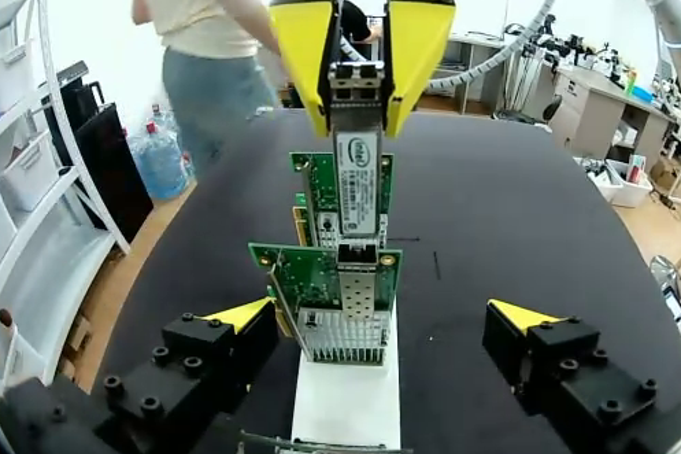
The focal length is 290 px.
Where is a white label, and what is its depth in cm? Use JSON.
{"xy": [358, 154], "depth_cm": 10.5}
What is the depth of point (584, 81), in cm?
138.6
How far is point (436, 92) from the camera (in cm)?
294.6
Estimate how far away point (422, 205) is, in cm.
37.3
